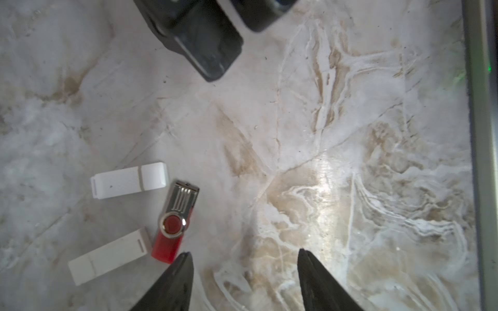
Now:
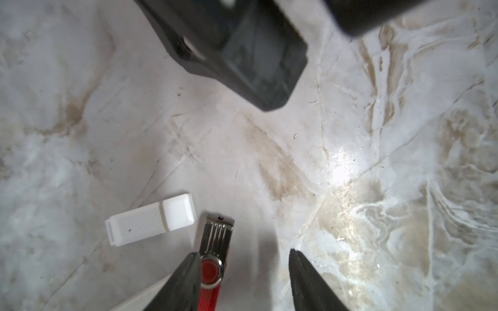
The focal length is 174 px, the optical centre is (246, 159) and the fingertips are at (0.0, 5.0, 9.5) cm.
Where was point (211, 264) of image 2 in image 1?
[175, 219]
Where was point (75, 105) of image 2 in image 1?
[74, 79]
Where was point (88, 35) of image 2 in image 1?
[91, 21]
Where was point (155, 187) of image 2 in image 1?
[137, 155]
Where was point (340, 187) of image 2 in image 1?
[286, 171]
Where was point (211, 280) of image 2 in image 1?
[174, 231]
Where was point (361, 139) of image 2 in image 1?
[307, 136]
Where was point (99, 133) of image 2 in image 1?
[92, 105]
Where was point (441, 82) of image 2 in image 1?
[372, 99]
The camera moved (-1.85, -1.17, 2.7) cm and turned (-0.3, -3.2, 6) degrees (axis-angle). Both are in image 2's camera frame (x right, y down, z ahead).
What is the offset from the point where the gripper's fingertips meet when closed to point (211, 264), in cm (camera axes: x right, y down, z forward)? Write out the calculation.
In image 1: (175, 219)
Lens distortion: small
With the camera's turn undone = (175, 219) rotated by (0.3, 3.2, -6) degrees = (193, 223)
Shift in y = 223 − 264 = -41 px
Pixels from centre = 223 − 159 = 64 px
Depth = (focal length × move down − pixels from centre × move ahead) ÷ shift = (174 × (-1.17) − 64 × 2.7) ÷ (-41) = (-203.58 − 172.8) ÷ (-41) = -376.38 ÷ (-41) = 9.2 cm
Right of the camera ≈ -1.8 cm
Down from the camera ≈ 5.2 cm
Offset = (right, down, depth) − fingertips = (-1.8, 5.2, 9.2) − (0.0, 5.0, 9.5) = (-1.8, 0.2, -0.3) cm
Would closing now pinch that exact spot? yes
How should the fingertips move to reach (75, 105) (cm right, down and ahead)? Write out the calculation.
In image 1: (74, 79)
Lens distortion: small
With the camera's turn undone = (74, 79) rotated by (0.3, 3.2, -6) degrees = (85, 99)
Shift in x = 85 − 75 = 10 px
Pixels from centre = 85 − 246 = -161 px
Depth = (focal length × move right − pixels from centre × move ahead) ÷ shift = (174 × (-1.85) − (-161) × 2.7) ÷ 10 = (-321.9 − (-434.7)) ÷ 10 = 112.8 ÷ 10 = 11.3 cm
Right of the camera ≈ -11.1 cm
Down from the camera ≈ -3.3 cm
Offset = (right, down, depth) − fingertips = (-11.1, -3.3, 11.3) − (0.0, 5.0, 9.5) = (-11.1, -8.3, 1.8) cm
Would closing now pinch that exact spot? no
